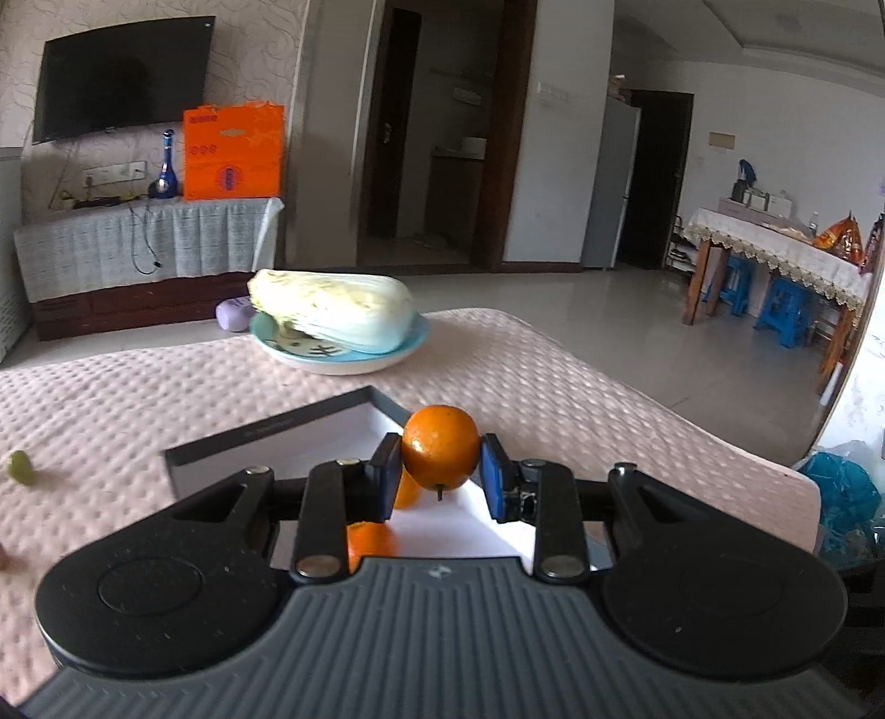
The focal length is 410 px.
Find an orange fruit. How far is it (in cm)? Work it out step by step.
Pixel: (441, 438)
Endpoints: (416, 481), (463, 411)
Span in the image = √((463 − 416)² + (481 − 411)²) = 84 px
Physical span ≈ 3.0 cm
Distance from the camera = focal length × physical span ÷ span in the image = 410 × 3.0 ÷ 84 = 14.6 cm
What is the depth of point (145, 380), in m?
0.346
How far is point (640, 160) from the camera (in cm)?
366.9
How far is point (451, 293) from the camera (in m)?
2.349
